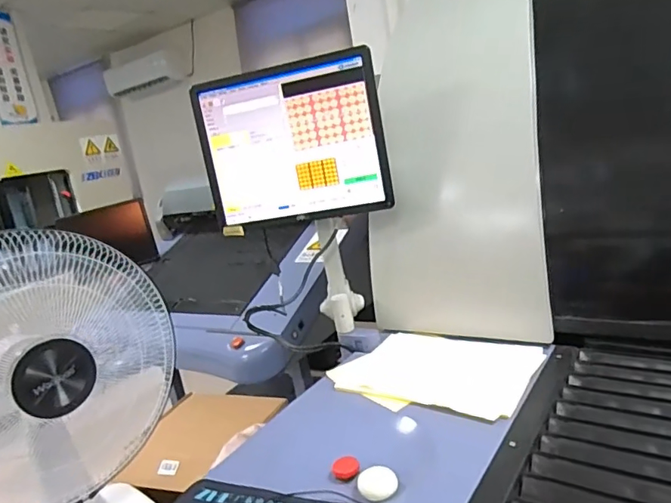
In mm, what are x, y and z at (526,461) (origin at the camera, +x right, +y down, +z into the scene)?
(247, 271, 656)

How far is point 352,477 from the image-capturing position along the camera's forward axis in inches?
28.02

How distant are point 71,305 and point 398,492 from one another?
693 mm

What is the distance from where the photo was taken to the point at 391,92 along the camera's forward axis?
111.4cm

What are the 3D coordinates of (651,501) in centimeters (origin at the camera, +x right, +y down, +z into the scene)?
(35.9, 28.3, 57.4)

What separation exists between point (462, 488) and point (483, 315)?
43.4 cm

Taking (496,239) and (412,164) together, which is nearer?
(496,239)

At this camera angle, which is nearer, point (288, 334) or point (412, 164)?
point (412, 164)

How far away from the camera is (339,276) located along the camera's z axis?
1.102 metres

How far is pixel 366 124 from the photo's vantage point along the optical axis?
37.81 inches

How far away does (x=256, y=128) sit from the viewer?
39.87 inches

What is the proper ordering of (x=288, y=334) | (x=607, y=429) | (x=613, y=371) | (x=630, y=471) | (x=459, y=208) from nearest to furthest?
1. (x=630, y=471)
2. (x=607, y=429)
3. (x=613, y=371)
4. (x=459, y=208)
5. (x=288, y=334)

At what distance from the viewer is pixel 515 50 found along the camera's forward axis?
98.9 centimetres

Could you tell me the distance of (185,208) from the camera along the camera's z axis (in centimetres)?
246.8

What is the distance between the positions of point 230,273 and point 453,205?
1.484m

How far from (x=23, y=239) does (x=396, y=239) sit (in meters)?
0.702

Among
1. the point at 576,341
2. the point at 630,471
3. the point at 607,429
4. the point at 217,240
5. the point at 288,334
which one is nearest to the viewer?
the point at 630,471

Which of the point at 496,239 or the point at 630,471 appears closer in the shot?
the point at 630,471

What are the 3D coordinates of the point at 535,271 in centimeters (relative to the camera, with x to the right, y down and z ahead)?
(37.0, 3.7, 93.9)

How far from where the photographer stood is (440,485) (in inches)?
25.24

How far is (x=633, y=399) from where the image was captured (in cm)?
75.4

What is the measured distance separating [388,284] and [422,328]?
11.6 centimetres

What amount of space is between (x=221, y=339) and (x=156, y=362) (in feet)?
2.364
